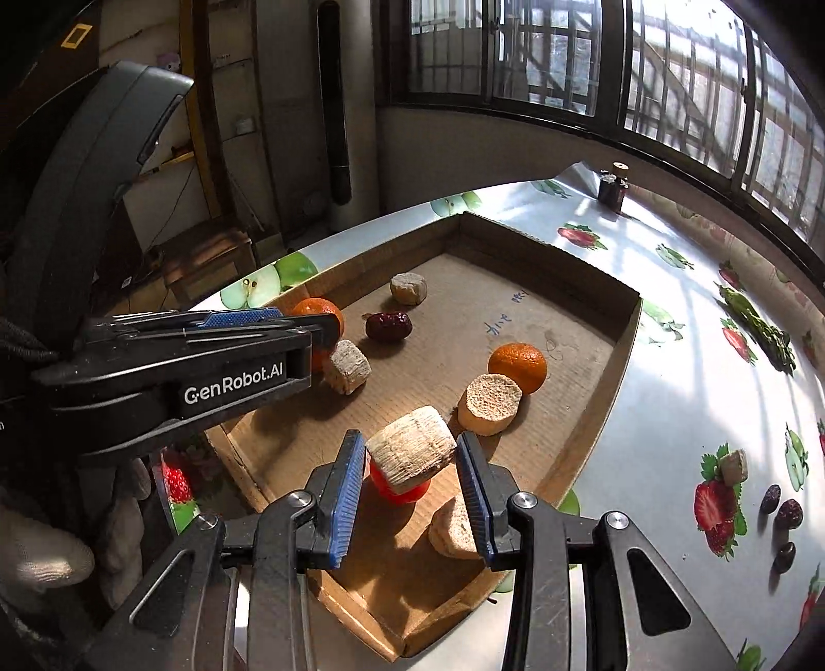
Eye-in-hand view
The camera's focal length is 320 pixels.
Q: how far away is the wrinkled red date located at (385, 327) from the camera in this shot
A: 8.3 in
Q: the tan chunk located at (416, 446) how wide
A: 1.1 in
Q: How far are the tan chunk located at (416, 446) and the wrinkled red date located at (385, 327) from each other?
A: 4.6 in
